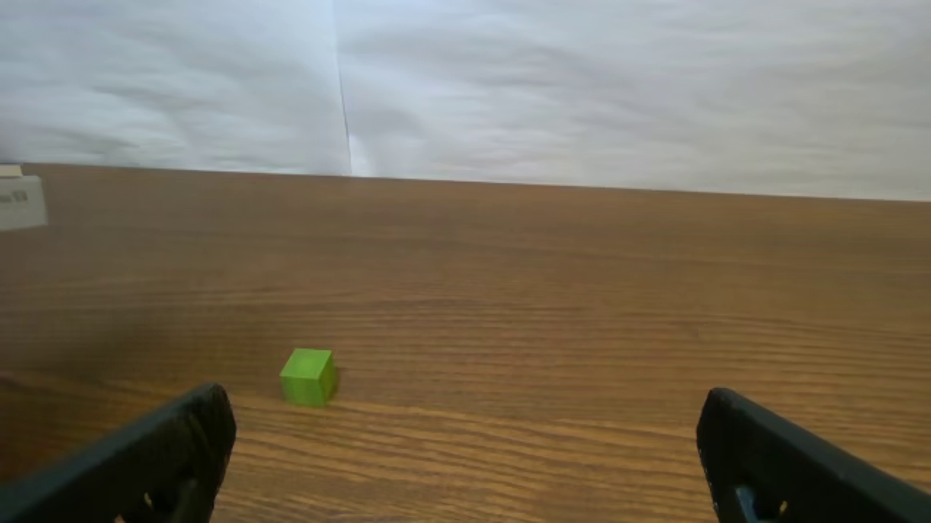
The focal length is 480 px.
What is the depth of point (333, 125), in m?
0.62
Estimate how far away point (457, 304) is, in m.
0.41
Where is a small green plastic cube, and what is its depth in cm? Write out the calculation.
Location: (309, 372)
Edge pixels: (281, 377), (336, 377)
Apparent size = 336 - 281 = 55 px
Actual size: about 3.6 cm
Distance from the camera = focal length * actual size / apparent size = 480 * 3.6 / 55 = 31.4 cm
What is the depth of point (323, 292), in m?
0.42
